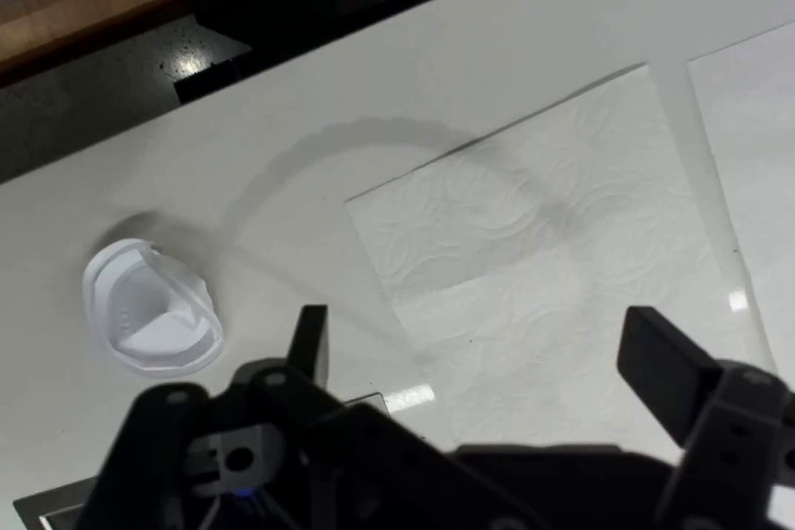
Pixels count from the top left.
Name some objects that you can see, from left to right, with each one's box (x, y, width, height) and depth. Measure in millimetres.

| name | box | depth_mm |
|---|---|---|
| crumpled white plastic cup | [82, 239, 141, 139] | 336 |
| white paper towel | [347, 68, 397, 390] | 316 |

